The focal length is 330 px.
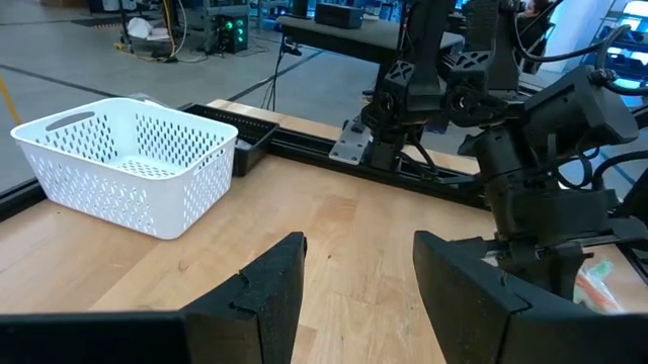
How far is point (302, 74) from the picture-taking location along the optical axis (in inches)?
151.81

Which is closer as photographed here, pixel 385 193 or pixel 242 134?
pixel 385 193

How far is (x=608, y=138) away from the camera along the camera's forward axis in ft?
0.800

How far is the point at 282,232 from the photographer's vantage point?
1.271 feet

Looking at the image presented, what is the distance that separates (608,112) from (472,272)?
0.255 m

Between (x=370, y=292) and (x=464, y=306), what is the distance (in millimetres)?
269

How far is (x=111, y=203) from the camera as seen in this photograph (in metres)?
0.331

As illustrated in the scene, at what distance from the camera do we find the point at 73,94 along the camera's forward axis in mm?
2606

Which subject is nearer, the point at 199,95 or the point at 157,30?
the point at 199,95

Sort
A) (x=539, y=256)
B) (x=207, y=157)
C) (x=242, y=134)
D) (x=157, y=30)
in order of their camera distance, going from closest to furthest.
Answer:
(x=539, y=256)
(x=207, y=157)
(x=242, y=134)
(x=157, y=30)

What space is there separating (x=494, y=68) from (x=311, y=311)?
30.7 cm

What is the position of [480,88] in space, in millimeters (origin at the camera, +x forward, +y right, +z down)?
(333, 157, -99)

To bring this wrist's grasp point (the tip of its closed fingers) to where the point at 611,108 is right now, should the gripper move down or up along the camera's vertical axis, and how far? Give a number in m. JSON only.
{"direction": "up", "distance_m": 0.077}

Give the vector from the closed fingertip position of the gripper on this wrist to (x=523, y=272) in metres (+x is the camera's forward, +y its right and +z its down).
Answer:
(0.166, 0.157, 0.055)

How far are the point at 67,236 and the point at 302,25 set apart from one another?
2.622 feet

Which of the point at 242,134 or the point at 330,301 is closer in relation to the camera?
the point at 330,301

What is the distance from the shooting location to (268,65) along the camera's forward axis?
4.099 metres

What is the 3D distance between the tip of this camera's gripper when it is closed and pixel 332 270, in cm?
24.9

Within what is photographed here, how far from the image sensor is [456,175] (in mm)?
539

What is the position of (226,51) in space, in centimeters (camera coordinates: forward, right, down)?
(425.7, -131.1, -175.0)

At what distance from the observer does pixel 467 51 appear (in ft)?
1.148

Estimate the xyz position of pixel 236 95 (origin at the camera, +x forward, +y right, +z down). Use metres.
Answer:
(3.048, -0.842, -0.835)

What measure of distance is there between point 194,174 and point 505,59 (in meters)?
0.342

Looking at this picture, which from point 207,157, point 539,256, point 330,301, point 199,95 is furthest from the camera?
point 199,95

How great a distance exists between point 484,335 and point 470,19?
0.361 meters

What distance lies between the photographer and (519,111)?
0.997 ft

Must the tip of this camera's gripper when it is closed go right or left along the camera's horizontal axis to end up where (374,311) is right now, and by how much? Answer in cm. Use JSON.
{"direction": "right", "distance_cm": 3.5}
